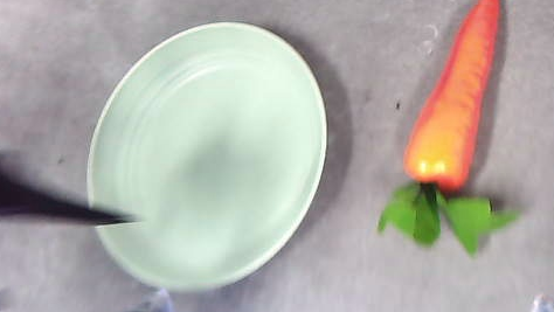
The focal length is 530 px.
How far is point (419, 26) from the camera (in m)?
0.378
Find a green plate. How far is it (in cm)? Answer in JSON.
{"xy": [208, 148], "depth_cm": 41.3}
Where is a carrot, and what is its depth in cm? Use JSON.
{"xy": [438, 154], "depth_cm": 31.9}
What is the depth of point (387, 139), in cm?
36.9
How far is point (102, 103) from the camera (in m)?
0.457
